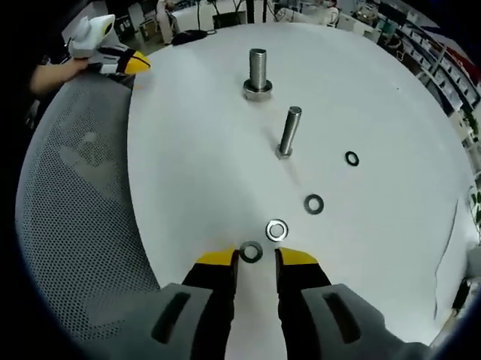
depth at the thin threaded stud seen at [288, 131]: 11.9 cm
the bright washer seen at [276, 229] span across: 2.0 cm
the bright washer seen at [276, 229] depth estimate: 13.0 cm
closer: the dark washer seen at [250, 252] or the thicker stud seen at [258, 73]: the dark washer
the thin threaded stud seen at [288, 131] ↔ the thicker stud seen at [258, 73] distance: 8.9 cm
